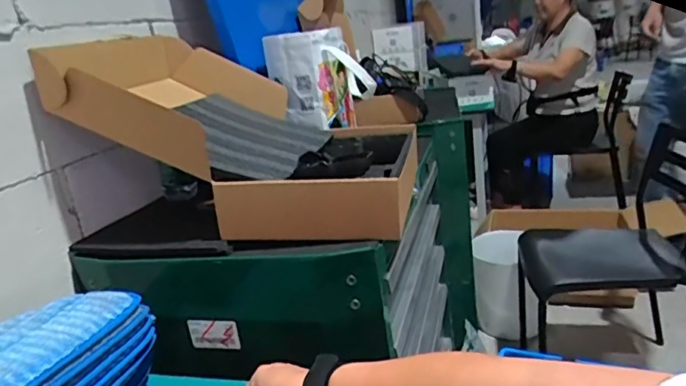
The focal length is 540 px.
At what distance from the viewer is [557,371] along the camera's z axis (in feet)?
1.068

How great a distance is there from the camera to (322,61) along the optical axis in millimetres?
1134

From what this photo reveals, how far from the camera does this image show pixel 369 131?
104.0cm

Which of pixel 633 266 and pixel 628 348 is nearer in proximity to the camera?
pixel 633 266

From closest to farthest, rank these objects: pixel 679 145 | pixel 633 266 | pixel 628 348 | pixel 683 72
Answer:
pixel 633 266, pixel 679 145, pixel 628 348, pixel 683 72

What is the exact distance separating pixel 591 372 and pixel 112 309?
48.9cm

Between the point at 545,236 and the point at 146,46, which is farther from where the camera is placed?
the point at 545,236

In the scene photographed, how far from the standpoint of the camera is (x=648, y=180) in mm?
1658

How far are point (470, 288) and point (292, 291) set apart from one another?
1242 mm

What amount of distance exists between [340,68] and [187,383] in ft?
2.442

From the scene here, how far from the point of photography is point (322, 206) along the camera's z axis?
74.6 cm

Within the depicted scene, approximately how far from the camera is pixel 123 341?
59.4 centimetres

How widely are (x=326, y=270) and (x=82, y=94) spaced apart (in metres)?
0.399

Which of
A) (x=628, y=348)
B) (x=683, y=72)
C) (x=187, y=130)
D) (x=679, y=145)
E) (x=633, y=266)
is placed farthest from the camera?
(x=683, y=72)

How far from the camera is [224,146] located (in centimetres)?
83.4

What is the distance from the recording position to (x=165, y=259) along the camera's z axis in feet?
2.449

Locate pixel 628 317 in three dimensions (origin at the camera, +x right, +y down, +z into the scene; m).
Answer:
(1.085, 0.473, 2.009)

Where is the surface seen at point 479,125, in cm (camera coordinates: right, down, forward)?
(67.8, -33.8, 265.1)

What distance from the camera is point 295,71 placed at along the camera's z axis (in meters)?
1.108

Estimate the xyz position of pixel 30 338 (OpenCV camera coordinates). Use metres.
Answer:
(-0.312, 0.146, 0.539)

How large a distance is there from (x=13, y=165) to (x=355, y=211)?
0.472 meters

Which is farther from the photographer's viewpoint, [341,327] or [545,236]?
[545,236]

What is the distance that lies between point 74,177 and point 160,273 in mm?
217
